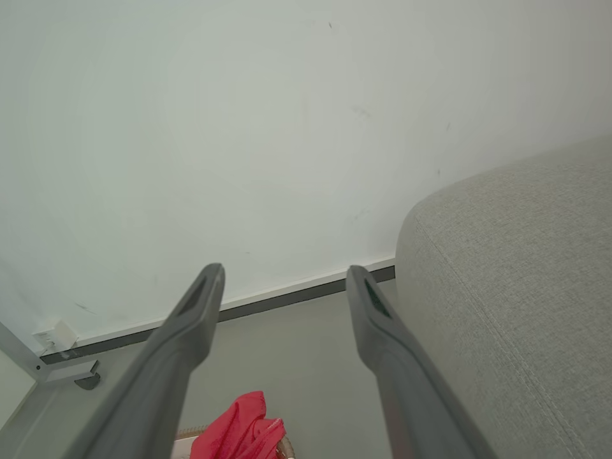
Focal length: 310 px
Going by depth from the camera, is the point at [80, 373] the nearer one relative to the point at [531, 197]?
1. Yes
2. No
2
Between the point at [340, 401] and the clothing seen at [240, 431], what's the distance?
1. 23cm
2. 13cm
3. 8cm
1
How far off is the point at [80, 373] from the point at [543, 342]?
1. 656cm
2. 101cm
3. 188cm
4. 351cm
2
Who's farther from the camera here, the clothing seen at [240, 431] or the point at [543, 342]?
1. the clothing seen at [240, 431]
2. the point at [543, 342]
1
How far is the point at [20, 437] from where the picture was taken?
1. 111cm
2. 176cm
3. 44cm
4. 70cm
4
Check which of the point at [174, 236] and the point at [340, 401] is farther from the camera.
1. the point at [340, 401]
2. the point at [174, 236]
2
